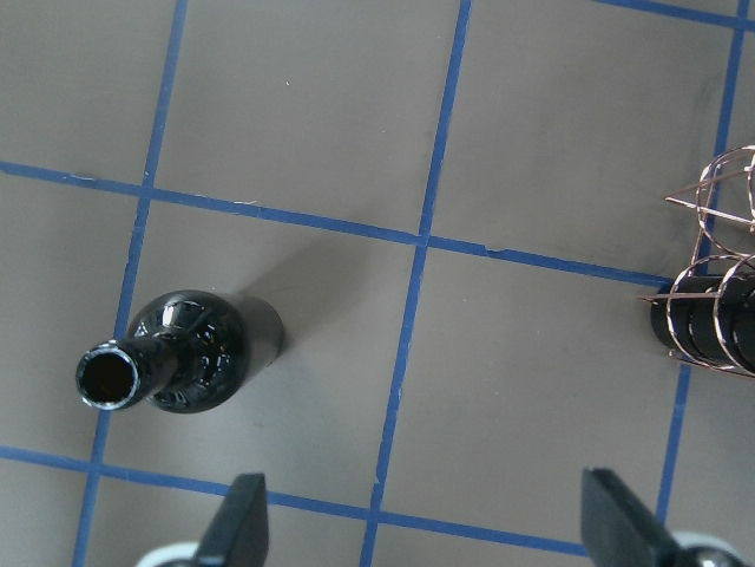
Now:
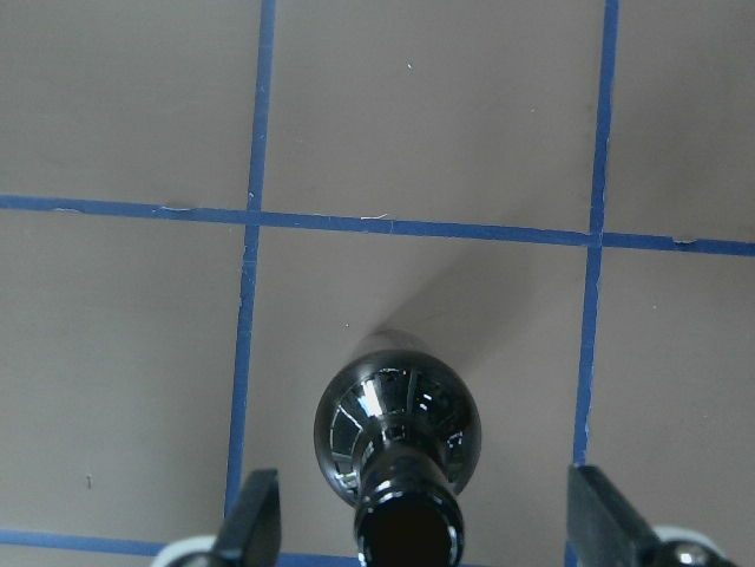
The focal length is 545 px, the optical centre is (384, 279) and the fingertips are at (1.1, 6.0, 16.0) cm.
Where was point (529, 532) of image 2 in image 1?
[343, 471]
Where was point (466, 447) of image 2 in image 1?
[235, 366]
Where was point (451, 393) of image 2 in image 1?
[230, 330]
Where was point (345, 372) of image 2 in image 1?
[158, 299]
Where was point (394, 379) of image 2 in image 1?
[191, 310]
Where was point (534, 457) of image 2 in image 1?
[355, 412]
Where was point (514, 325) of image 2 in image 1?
[350, 302]
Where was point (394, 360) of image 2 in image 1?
[199, 298]
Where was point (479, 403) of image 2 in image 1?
[314, 362]
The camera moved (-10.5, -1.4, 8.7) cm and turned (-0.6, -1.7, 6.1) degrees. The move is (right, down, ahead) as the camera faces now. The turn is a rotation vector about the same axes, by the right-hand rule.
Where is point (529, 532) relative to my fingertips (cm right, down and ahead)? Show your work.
In image 1: (343, 471)
Lens distortion: small
Without the rotation = (343, 471) rotated by (0.6, 1.7, -6.1) degrees = (380, 467)
Shift in x = 380 - 529 = -149 px
Pixels from centre = 380 - 384 = -4 px
Depth = (focal length * move right - pixels from centre * move ahead) / shift = (545 * (-10.5) - (-4) * 8.7) / (-149) = (-5722.5 - (-34.8)) / (-149) = -5687.7 / (-149) = 38.2 cm
Right of the camera = (x - centre x) * depth / focal length = (529 - 384) * 38.2 / 545 = 10.2 cm
Down from the camera = (y - centre y) * depth / focal length = (532 - 279) * 38.2 / 545 = 17.7 cm
From the fingertips = (right, down, depth) - fingertips = (10.2, 17.7, 38.2) - (1.1, 6.0, 16.0) = (9.1, 11.7, 22.2) cm
Would closing now pinch that exact spot? no
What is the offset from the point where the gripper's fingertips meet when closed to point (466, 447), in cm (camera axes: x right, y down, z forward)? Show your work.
In image 1: (235, 366)
Lens distortion: small
Without the rotation = (235, 366) rotated by (0.6, 1.7, -6.1) degrees = (262, 374)
Shift in x = 262 - 466 = -204 px
Pixels from centre = 262 - 384 = -122 px
Depth = (focal length * move right - pixels from centre * move ahead) / shift = (545 * (-10.5) - (-122) * 8.7) / (-204) = (-5722.5 - (-1061.4)) / (-204) = -4661.1 / (-204) = 22.8 cm
Right of the camera = (x - centre x) * depth / focal length = (466 - 384) * 22.8 / 545 = 3.4 cm
Down from the camera = (y - centre y) * depth / focal length = (447 - 279) * 22.8 / 545 = 7.0 cm
From the fingertips = (right, down, depth) - fingertips = (3.4, 7.0, 22.8) - (1.1, 6.0, 16.0) = (2.3, 1.0, 6.8) cm
Would closing now pinch that exact spot? no
